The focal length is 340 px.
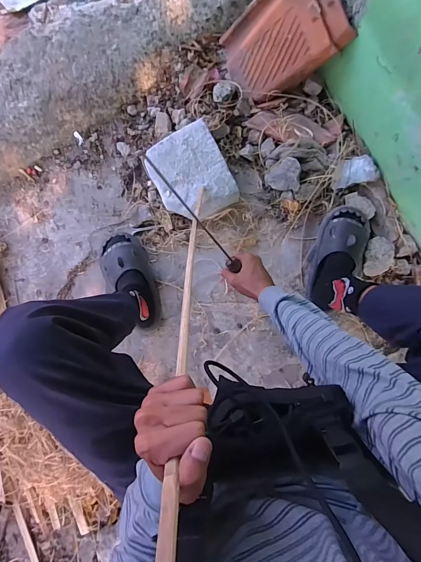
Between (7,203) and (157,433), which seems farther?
(7,203)

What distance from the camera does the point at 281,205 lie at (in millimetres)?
969

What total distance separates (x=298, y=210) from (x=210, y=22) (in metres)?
0.58

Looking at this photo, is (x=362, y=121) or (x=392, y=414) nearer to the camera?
(x=392, y=414)

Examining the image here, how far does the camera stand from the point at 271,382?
937 millimetres

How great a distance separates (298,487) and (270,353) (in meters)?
0.49

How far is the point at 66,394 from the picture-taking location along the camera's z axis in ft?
1.44

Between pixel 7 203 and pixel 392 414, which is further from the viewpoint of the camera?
pixel 7 203

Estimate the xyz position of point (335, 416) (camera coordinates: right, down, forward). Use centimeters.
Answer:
(16.0, 17.3, 43.2)

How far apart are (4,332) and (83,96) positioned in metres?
0.81

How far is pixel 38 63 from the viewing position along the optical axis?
3.089ft

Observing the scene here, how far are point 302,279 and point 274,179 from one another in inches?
11.32

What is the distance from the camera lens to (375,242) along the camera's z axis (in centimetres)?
90.8

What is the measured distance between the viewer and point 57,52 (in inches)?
37.10

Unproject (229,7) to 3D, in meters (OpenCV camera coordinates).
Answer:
(0.053, -0.759, 0.949)

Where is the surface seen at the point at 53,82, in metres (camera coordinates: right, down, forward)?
(-0.440, -0.554, 0.941)

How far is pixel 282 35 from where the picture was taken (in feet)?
2.79

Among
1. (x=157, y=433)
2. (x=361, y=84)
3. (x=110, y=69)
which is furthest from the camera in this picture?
(x=110, y=69)

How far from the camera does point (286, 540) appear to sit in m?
0.39

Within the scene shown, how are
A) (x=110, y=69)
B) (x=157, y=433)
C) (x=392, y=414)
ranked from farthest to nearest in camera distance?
(x=110, y=69) > (x=392, y=414) > (x=157, y=433)

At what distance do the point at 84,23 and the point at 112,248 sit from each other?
646mm

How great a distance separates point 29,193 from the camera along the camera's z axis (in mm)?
1004

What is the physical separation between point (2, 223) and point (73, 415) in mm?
791
